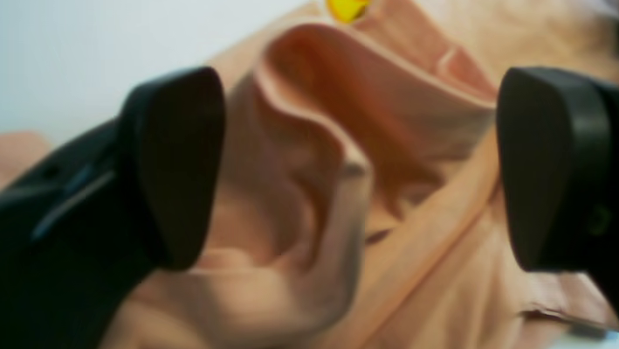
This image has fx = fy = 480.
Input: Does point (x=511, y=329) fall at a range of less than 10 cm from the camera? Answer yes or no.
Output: no
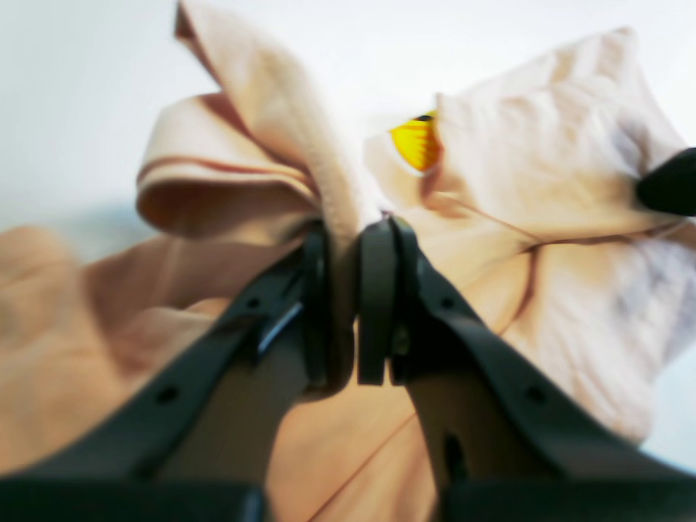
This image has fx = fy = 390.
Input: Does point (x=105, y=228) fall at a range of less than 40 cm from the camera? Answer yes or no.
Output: yes
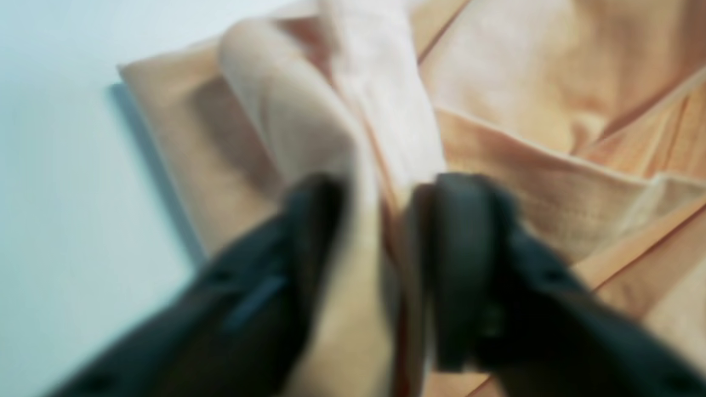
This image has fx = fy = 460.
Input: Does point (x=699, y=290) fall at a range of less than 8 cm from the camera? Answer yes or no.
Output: no
